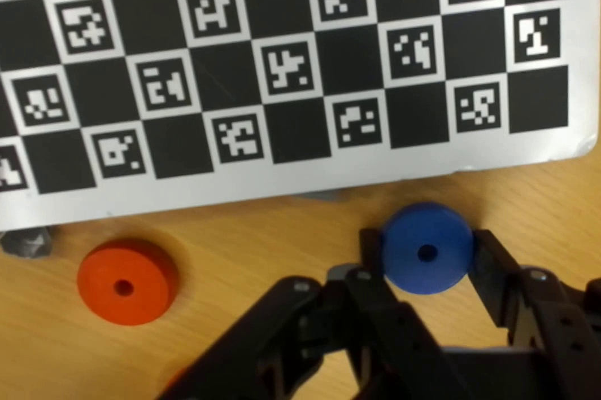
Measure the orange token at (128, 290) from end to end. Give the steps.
Physical size ≈ 3.7 cm
Edge pixels: (128, 237), (128, 325)
Apparent size = 325 − 237 = 88 px
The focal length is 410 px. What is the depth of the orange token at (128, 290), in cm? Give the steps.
Depth = focal length × physical size ÷ apparent size = 410 × 3.7 ÷ 88 = 17.2 cm
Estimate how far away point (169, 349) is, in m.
0.186
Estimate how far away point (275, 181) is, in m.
0.141
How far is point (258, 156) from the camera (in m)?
0.139
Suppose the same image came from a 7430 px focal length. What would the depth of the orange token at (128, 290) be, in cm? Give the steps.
Depth = focal length × physical size ÷ apparent size = 7430 × 3.7 ÷ 88 = 312.4 cm
